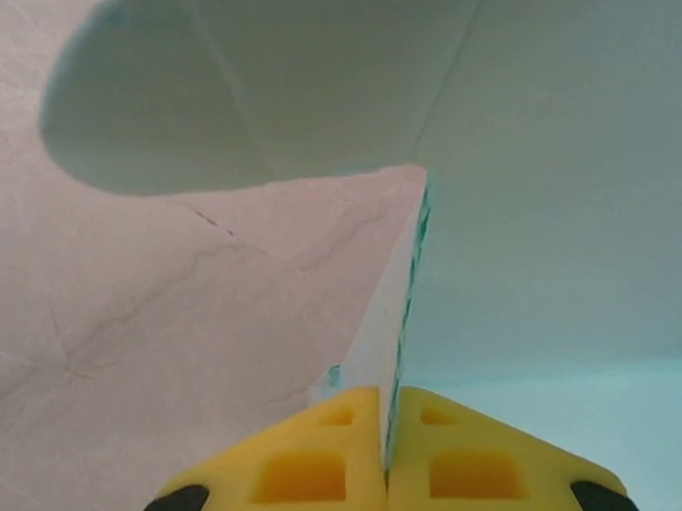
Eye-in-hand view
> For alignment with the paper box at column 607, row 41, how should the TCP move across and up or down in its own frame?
Right by 30 millimeters; up by 58 millimeters
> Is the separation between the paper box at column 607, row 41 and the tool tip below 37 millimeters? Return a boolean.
False
